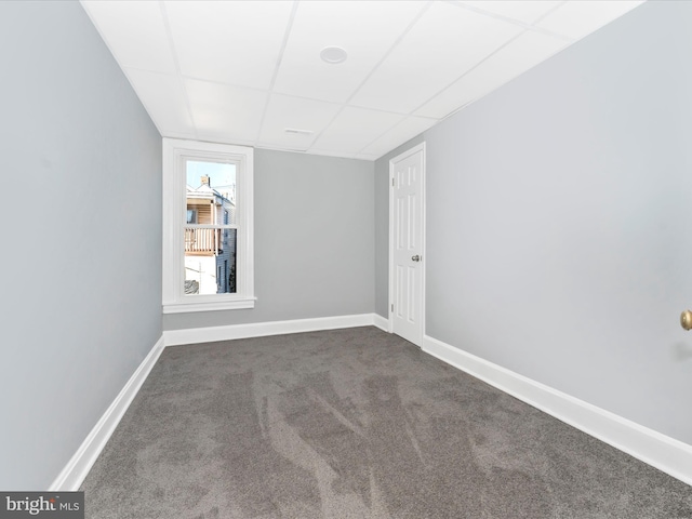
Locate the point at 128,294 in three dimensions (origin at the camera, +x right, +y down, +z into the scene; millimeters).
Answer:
(-1659, 268, 2453)

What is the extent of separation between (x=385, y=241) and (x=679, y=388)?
3.18m

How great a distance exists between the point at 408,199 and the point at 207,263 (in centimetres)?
267

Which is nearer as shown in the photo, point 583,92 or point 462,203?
point 583,92

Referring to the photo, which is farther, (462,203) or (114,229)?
(462,203)

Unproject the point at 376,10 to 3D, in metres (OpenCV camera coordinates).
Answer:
(0.17, -1.36, 1.76)

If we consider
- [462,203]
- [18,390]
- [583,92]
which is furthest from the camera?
[462,203]

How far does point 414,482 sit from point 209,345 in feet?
9.76

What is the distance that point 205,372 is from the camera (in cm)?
298

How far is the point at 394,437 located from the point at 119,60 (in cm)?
306

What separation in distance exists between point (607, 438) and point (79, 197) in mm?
3202

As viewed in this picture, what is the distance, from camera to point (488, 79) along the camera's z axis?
248 centimetres

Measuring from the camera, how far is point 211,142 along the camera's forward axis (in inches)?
155

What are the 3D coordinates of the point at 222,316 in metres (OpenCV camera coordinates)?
(-1.55, 0.71, 4.05)

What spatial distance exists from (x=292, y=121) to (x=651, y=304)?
315 centimetres

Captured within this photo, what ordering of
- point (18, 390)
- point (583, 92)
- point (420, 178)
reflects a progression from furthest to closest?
point (420, 178), point (583, 92), point (18, 390)

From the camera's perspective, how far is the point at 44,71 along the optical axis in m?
1.35

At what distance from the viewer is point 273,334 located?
4234 millimetres

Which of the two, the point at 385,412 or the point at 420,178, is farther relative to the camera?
the point at 420,178

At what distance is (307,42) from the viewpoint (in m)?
2.04

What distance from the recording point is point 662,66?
5.45 ft

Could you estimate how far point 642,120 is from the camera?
1.74 m

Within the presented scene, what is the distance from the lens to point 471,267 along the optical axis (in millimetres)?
2943
